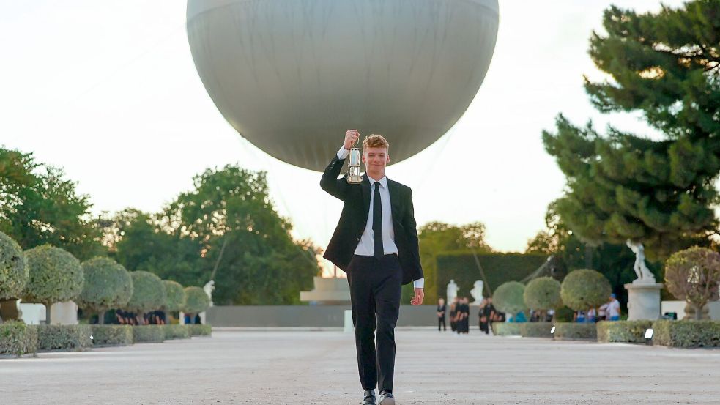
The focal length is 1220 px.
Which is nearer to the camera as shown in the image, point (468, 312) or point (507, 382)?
point (507, 382)

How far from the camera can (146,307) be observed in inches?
1519

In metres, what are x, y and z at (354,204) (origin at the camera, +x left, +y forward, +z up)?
(0.04, 8.18, -0.01)

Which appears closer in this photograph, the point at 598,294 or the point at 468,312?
the point at 598,294

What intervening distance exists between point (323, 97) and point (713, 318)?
33.5m

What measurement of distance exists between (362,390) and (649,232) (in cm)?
2405

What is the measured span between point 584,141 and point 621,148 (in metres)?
2.26

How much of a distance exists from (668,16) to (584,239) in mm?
6845

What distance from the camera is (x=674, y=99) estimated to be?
3080cm

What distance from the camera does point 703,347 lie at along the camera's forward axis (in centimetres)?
2461

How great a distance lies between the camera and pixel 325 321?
6788 centimetres

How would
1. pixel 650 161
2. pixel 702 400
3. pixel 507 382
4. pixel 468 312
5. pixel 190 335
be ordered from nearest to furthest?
pixel 702 400 < pixel 507 382 < pixel 650 161 < pixel 190 335 < pixel 468 312

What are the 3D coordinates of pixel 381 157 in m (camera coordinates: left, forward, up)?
(-0.14, 8.16, 0.30)

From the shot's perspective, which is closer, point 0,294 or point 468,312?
point 0,294

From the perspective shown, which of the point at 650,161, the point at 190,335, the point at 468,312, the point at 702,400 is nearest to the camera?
the point at 702,400

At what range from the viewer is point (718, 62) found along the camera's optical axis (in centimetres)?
3139

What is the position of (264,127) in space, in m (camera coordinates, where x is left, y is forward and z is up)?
(2.21, 28.19, 1.74)

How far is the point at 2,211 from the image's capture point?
50.9 m

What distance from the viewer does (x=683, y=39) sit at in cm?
3117

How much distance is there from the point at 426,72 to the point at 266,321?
47.5 m

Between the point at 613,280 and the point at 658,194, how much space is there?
3550 centimetres

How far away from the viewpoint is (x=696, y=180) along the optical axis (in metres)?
30.9

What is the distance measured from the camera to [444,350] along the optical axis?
2394 centimetres
